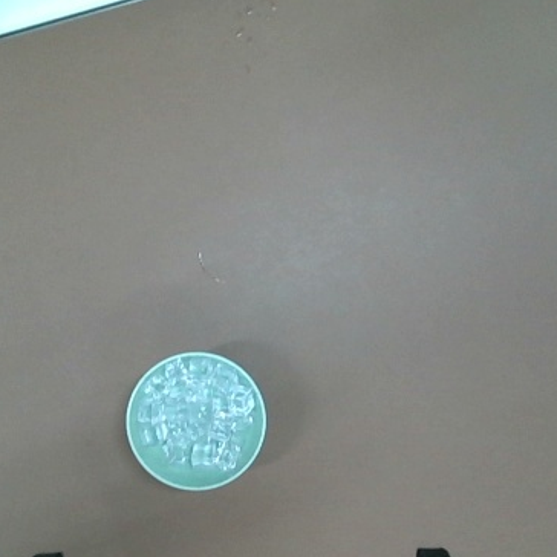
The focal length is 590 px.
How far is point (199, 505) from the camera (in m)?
0.627
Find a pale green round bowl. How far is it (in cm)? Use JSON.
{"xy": [181, 476], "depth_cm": 58.6}
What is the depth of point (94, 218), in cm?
61.0
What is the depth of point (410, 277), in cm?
63.2
